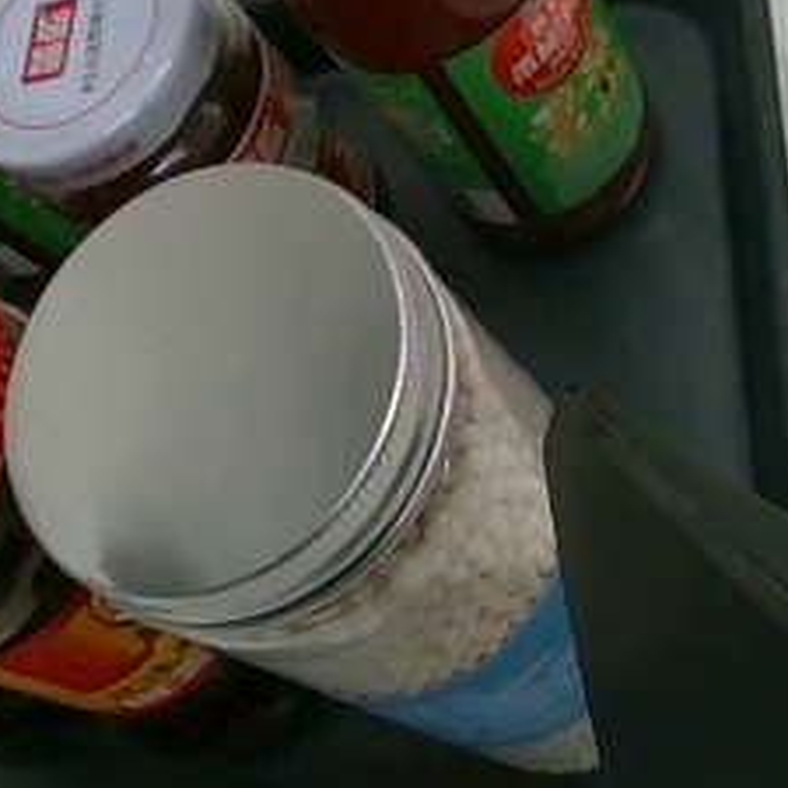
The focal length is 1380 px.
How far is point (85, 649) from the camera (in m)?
0.223
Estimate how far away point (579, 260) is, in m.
0.316
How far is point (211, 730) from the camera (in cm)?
28.6
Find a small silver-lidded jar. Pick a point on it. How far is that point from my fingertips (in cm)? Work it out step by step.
Where the fingertips would meet: at (215, 432), depth ≈ 14.9 cm
Small silver-lidded jar: at (274, 443), depth ≈ 15.8 cm
Ahead = object depth - fingertip depth = 15.8 - 14.9 = 0.9 cm
Right of the fingertips ≈ 0.6 cm
Down from the fingertips ≈ 0.2 cm
Distance = √(ahead² + right² + down²) = √(0.9² + 0.6² + 0.2²) = 1.1 cm
